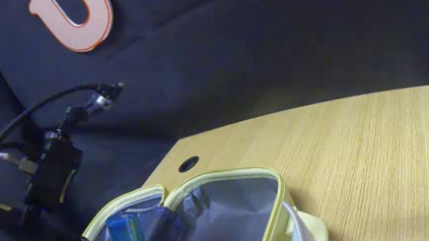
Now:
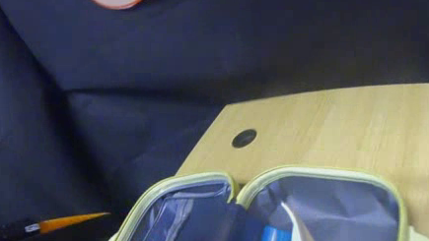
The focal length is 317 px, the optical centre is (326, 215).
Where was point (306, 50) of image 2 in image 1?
[231, 81]
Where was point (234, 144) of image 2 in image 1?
[180, 169]
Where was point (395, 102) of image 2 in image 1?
[312, 118]
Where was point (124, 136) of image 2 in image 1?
[93, 169]
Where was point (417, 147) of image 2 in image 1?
[324, 151]
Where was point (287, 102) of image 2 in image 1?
[226, 131]
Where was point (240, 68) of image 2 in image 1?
[181, 102]
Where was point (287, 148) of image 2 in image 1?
[220, 167]
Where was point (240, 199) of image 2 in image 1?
[166, 203]
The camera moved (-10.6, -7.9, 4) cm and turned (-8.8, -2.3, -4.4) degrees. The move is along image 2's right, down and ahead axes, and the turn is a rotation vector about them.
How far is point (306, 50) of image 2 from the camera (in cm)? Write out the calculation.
In image 1: (231, 81)
Lens distortion: too large to triangulate
Estimated depth ≈ 46.9 cm
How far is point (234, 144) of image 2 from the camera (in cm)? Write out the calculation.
In image 1: (180, 169)
Lens distortion: too large to triangulate
Estimated depth ≈ 61.4 cm
